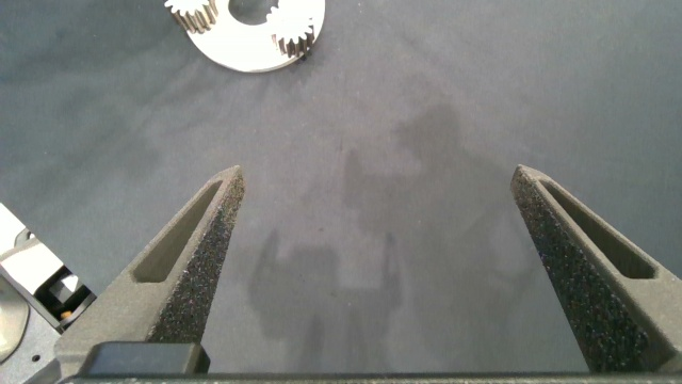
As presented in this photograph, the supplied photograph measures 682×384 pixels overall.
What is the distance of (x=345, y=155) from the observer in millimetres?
327

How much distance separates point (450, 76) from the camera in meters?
0.347

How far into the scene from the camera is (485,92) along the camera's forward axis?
34.7 centimetres

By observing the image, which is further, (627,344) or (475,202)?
(475,202)

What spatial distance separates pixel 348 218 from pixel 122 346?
0.260m

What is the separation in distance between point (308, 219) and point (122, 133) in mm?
188

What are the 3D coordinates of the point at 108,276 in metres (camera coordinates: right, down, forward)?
(-0.206, 0.073, 0.297)

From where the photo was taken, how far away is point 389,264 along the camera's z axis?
316 millimetres

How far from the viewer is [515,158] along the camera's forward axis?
34.0 cm

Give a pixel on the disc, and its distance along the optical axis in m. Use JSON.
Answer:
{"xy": [250, 53], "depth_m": 0.326}

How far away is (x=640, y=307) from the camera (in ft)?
0.226

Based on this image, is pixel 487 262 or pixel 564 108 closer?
pixel 487 262

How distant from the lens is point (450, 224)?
32.6 centimetres

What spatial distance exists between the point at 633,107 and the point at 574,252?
37.6 centimetres

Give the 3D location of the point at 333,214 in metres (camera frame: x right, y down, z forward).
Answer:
(-0.012, 0.020, 0.319)

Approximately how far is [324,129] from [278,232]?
0.344ft

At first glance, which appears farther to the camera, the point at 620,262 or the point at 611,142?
the point at 611,142

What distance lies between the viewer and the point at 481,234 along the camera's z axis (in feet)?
1.071
